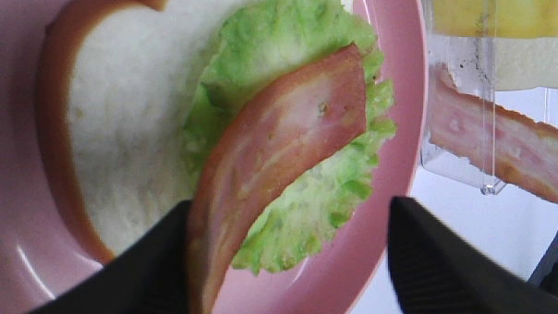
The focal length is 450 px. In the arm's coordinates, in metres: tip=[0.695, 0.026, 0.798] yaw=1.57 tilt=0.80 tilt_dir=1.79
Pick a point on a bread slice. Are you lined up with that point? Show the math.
Bread slice: at (117, 62)
Spot straight below the gripper: (244, 208)
Offset right in the image ≈ -0.022 m
Offset up in the image ≈ 0.042 m
Image right, in the arm's axes = (cos(yaw), sin(yaw)) = (cos(1.57), sin(1.57)) = (0.001, 1.000)
Image up, in the arm's axes = (-sin(yaw), cos(yaw)) = (-1.000, 0.001)
Move = offset right · image right + offset up · image up = -0.022 · (0.001, 1.000) + 0.042 · (-1.000, 0.001) = (-0.042, -0.022) m
Target = tip + move = (0.695, 0.026) + (-0.042, -0.022) = (0.653, 0.004) m
Distance to move = √((-0.042)² + (-0.022)²) = 0.047 m
Lined up (within 0.02 m)? 0.047 ≥ 0.02, so no
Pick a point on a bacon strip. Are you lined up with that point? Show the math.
Bacon strip: at (302, 117)
Spot straight below the gripper: (244, 208)
Offset right in the image ≈ 0.043 m
Offset up in the image ≈ 0.018 m
Image right, in the arm's axes = (cos(yaw), sin(yaw)) = (cos(1.57), sin(1.57)) = (0.001, 1.000)
Image up, in the arm's axes = (-sin(yaw), cos(yaw)) = (-1.000, 0.001)
Move = offset right · image right + offset up · image up = 0.043 · (0.001, 1.000) + 0.018 · (-1.000, 0.001) = (-0.018, 0.043) m
Target = tip + move = (0.695, 0.026) + (-0.018, 0.043) = (0.677, 0.069) m
Distance to move = √((-0.018)² + 0.043²) = 0.047 m
Lined up (within 0.02 m)? 0.047 ≥ 0.02, so no
